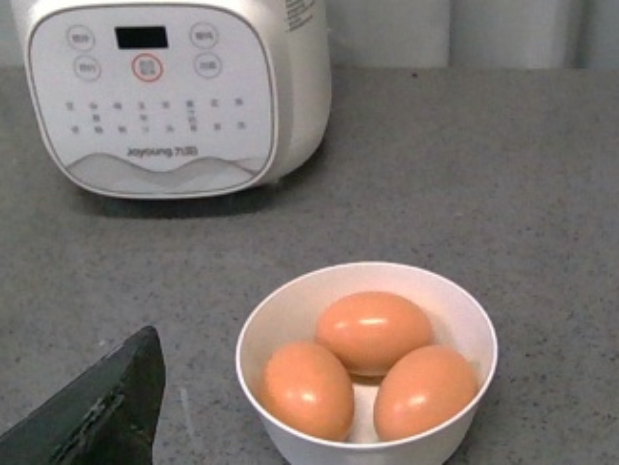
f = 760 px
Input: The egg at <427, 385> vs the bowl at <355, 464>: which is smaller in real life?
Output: the egg
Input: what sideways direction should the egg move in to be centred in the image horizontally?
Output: left
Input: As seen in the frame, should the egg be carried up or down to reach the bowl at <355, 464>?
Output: down
